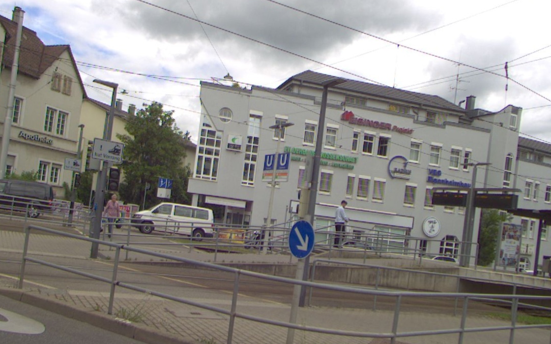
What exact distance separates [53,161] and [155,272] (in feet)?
99.1

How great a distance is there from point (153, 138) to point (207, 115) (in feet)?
36.6

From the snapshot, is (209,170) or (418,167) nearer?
(209,170)

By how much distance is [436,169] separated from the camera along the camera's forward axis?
130ft

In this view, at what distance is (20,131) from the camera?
34785mm

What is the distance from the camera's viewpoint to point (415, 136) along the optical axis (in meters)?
39.4

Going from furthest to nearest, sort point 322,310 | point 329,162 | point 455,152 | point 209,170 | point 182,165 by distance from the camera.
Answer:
point 182,165 > point 455,152 > point 329,162 > point 209,170 > point 322,310

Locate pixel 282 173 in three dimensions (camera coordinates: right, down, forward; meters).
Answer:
(0.20, 0.06, 16.42)

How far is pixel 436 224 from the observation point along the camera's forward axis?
3935 cm

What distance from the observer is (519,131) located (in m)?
43.3

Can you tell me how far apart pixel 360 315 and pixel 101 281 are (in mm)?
4819

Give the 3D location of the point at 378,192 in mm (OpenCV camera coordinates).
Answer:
(7672, 1572, 38411)

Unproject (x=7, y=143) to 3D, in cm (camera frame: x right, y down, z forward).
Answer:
(-1786, -181, 3253)

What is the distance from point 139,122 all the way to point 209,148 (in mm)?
12871

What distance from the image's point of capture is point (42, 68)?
36420 millimetres

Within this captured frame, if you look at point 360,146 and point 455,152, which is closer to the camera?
point 360,146

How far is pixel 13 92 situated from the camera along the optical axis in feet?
108

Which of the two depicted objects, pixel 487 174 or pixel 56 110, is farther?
pixel 487 174

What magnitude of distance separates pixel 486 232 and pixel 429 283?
85.0ft

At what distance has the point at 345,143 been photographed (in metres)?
37.8

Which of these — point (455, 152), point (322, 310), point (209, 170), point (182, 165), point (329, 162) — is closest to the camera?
point (322, 310)

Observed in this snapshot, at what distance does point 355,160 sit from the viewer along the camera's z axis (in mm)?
37874

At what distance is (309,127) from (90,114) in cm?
2531
